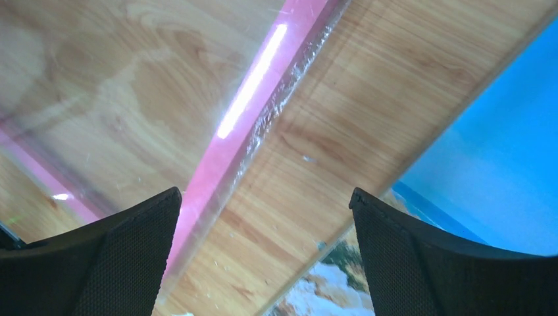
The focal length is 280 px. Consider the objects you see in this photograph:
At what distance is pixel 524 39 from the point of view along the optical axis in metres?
0.135

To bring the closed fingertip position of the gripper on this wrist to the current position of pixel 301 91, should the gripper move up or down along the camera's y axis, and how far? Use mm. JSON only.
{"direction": "up", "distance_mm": 62}

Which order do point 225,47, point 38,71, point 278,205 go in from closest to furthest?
point 225,47 < point 278,205 < point 38,71

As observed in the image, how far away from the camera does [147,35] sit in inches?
8.51

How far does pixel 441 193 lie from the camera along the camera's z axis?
0.547 feet

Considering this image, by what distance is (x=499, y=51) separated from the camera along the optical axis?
0.459 feet

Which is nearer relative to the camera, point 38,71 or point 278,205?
point 278,205

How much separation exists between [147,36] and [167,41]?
0.063 ft

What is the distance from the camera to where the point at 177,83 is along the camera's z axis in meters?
0.219

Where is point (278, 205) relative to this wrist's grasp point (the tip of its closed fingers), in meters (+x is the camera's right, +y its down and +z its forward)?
(0.007, 0.018, 0.069)

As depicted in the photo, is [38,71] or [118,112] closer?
[118,112]

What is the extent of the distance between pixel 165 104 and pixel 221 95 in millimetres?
54

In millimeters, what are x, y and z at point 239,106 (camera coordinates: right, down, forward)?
(-24, -32, 185)

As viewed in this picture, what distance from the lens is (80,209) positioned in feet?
0.939

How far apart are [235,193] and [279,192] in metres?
0.039

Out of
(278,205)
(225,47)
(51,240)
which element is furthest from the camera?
(278,205)

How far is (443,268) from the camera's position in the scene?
0.066 meters

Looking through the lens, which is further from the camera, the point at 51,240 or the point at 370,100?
the point at 370,100

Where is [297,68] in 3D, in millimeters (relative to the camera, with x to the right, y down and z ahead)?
(13, -54, 173)

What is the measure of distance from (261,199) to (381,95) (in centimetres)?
11.5

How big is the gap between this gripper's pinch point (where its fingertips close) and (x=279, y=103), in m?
0.069

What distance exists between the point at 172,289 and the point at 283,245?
0.512ft

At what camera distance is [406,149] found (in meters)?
0.171

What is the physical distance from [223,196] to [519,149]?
0.639ft

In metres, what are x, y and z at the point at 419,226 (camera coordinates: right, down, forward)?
(0.047, 0.023, 0.092)

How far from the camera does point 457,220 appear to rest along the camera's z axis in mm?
168

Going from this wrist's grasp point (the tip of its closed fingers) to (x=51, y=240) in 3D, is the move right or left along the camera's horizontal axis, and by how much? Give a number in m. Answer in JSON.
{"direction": "left", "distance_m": 0.058}
